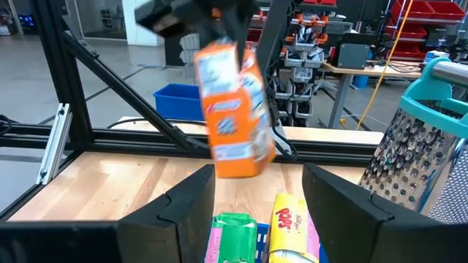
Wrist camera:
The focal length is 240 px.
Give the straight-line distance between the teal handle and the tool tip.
That's about 13.4 inches.

